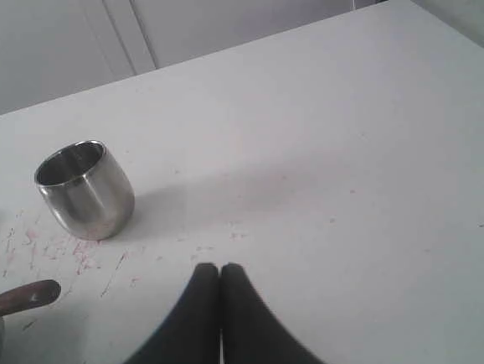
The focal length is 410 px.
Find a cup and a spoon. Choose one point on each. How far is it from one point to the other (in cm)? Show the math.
Cup: pixel (84, 188), depth ≈ 36.2 cm
Spoon: pixel (36, 293), depth ≈ 25.3 cm
Offset across the image ≈ 6.3 cm
Depth offset = 36.2 - 25.3 = 10.9 cm
Distance = √(offset across the image² + depth offset²) = √(6.3² + 10.9²) = 12.6 cm
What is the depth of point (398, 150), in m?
0.402
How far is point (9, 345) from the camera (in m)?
0.335
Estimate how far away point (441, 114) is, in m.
0.431
